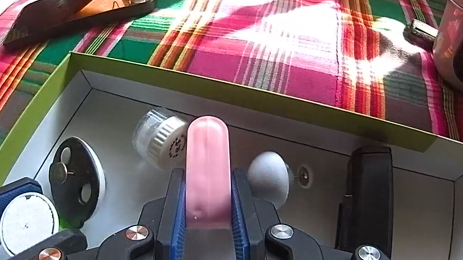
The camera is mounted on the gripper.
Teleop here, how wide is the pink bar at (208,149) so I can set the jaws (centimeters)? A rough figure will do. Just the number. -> 2
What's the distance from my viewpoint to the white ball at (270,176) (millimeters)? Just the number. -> 116
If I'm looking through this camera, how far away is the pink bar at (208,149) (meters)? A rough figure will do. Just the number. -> 0.12
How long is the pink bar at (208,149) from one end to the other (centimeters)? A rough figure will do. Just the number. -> 5
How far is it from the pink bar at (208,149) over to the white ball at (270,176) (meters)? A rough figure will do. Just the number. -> 0.03
